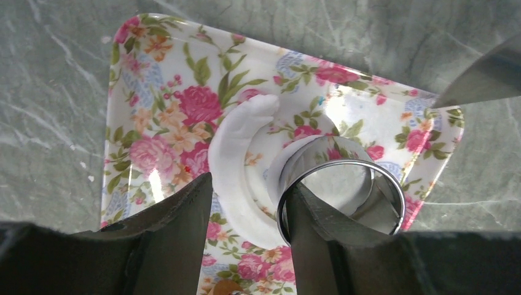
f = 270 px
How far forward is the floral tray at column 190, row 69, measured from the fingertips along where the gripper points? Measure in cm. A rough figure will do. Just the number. 5
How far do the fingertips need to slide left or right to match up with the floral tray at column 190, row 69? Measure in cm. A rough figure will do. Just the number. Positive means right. -4
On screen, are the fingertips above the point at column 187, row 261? yes
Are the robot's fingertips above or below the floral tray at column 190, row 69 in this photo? below
